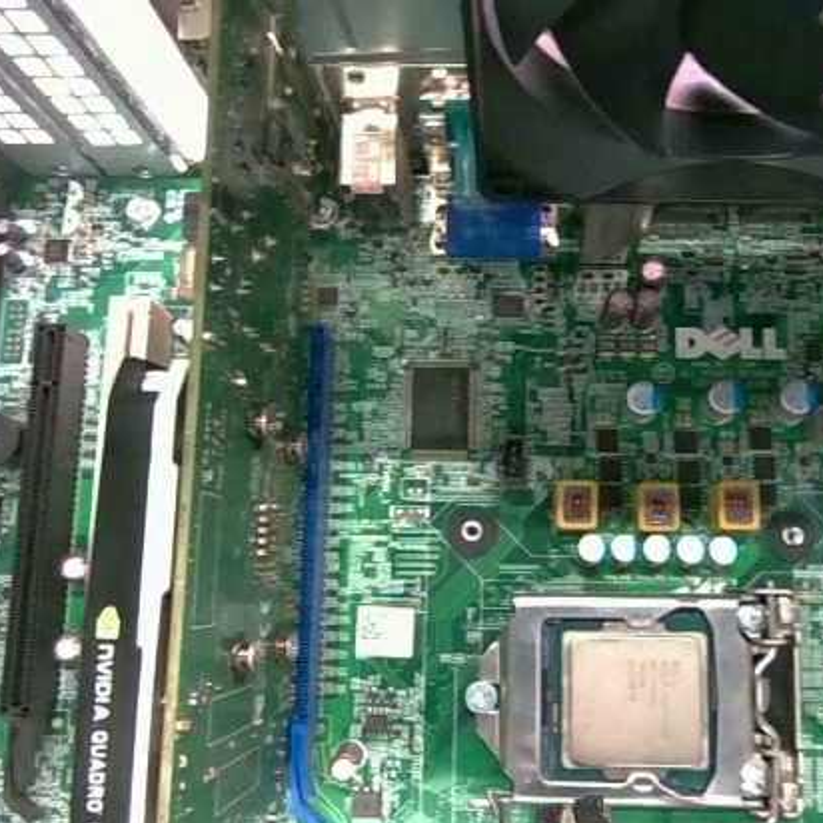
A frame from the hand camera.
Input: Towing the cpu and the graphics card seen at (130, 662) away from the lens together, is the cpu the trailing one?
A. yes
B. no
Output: B
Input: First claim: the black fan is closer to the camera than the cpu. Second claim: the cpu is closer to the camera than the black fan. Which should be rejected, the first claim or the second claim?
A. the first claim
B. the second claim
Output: B
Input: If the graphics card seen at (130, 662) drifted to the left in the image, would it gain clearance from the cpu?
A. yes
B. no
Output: A
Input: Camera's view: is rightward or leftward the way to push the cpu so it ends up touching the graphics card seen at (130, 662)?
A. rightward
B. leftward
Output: B
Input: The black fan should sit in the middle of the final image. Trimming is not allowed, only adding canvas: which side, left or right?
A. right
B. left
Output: A
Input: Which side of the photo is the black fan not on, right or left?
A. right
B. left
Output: B
